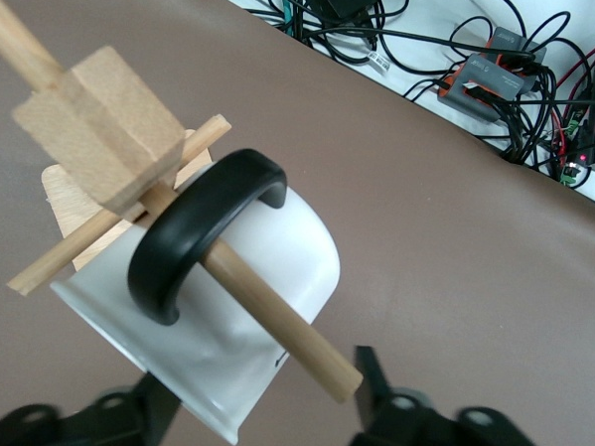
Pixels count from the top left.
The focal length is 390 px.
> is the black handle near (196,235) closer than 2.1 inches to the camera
Nope
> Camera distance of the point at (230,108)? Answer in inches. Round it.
17
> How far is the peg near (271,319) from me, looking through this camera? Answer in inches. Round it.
4
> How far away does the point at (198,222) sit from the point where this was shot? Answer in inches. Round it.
4
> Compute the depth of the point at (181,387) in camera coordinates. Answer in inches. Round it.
5
